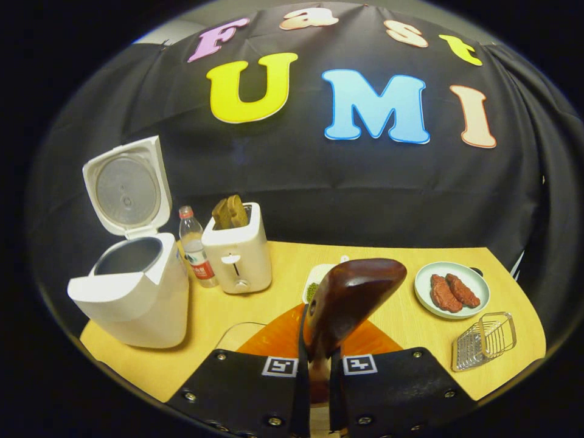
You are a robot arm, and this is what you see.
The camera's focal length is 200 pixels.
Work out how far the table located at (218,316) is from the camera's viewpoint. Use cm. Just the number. 32.9
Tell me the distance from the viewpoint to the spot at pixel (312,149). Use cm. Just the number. 56.7
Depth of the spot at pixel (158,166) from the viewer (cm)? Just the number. 31.2
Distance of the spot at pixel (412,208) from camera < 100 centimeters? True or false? true
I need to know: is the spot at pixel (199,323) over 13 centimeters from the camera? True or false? true
